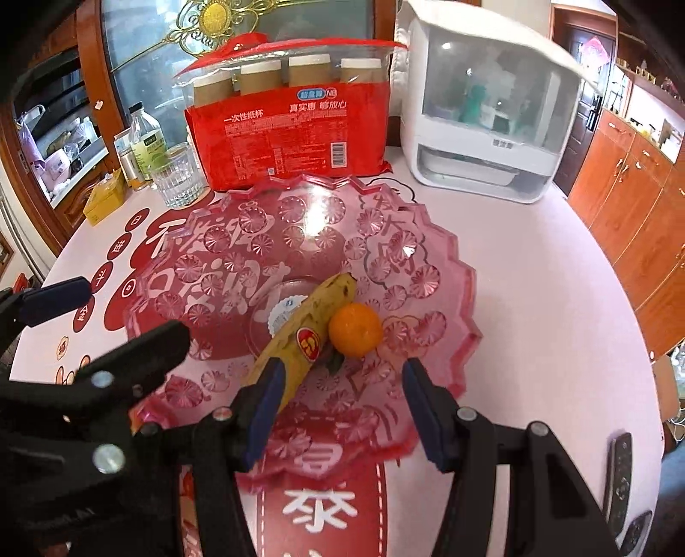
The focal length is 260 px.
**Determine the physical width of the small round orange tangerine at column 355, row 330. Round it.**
4cm.

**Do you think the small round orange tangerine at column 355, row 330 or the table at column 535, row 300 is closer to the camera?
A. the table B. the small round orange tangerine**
B

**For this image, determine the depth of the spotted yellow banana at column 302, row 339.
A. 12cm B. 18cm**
B

